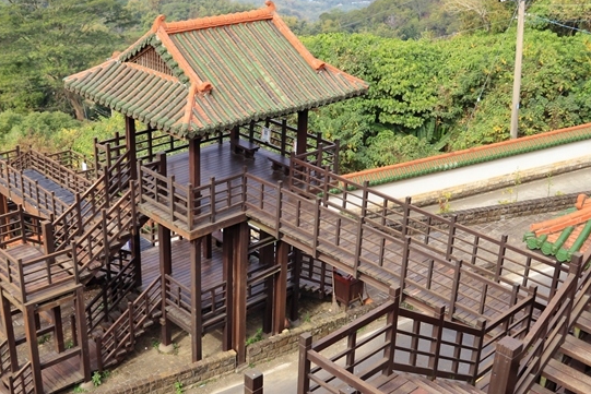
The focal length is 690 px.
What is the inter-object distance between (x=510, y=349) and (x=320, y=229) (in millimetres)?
5526

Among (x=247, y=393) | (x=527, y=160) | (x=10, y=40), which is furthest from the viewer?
(x=10, y=40)

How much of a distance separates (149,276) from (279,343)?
11.7 ft

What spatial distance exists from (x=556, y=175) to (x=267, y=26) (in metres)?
13.8

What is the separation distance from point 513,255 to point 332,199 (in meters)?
5.23

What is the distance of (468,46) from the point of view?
3162 cm

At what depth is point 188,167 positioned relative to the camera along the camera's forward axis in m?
13.7

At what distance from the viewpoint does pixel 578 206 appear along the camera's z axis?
691 inches

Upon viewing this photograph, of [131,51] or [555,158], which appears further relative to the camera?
[555,158]

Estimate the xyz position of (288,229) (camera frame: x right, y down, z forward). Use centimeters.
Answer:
(-13, 59, 1245)

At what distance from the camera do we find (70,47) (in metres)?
46.7

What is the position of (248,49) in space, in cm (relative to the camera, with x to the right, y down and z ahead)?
(-93, -290, 1354)

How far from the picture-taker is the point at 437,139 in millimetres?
27546

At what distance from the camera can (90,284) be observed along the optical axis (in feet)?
54.7

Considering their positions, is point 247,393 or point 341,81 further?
point 341,81

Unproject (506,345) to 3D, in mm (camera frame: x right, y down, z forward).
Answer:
(2219, 1574, 7464)

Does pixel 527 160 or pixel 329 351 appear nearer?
pixel 329 351

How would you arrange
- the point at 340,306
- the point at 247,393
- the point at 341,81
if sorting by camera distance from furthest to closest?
1. the point at 340,306
2. the point at 341,81
3. the point at 247,393

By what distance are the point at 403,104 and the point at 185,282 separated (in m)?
14.6

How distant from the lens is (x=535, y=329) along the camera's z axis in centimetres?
770

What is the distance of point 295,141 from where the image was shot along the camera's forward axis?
15490 millimetres

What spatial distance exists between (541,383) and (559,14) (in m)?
28.6

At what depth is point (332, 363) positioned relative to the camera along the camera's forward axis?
264 inches
